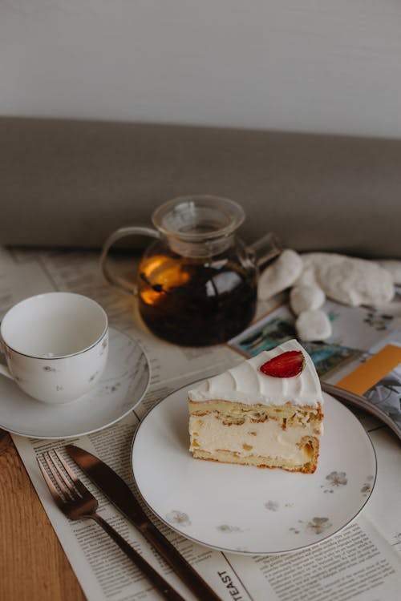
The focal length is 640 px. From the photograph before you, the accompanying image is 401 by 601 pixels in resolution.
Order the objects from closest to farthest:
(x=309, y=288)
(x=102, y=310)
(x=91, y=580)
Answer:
(x=91, y=580)
(x=102, y=310)
(x=309, y=288)

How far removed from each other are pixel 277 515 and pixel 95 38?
0.73 meters

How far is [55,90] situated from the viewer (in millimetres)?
1021

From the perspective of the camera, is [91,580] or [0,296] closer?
[91,580]

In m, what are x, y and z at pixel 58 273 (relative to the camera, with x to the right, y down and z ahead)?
(-0.22, -0.04, 0.99)

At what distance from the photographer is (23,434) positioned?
0.67 metres

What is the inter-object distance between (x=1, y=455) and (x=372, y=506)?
0.39m

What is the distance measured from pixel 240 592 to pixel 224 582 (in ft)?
0.05

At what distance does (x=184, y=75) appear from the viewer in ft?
3.23

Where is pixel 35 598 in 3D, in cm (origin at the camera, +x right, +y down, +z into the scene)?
(-14, 26, 55)

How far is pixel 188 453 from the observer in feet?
2.20

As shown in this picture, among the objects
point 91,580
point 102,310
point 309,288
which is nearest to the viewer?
point 91,580

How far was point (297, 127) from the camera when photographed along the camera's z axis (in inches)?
40.5

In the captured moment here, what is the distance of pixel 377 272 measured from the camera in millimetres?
922

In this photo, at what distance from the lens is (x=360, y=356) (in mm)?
815

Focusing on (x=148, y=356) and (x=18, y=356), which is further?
(x=148, y=356)

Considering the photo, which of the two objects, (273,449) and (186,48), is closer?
(273,449)

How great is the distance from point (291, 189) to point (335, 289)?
0.16 meters

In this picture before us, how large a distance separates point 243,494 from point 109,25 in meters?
0.70

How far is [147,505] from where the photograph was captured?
608 millimetres

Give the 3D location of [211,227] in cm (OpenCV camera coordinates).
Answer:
(1, -10, 84)

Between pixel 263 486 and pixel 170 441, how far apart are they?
4.3 inches

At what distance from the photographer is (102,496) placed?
0.64 meters
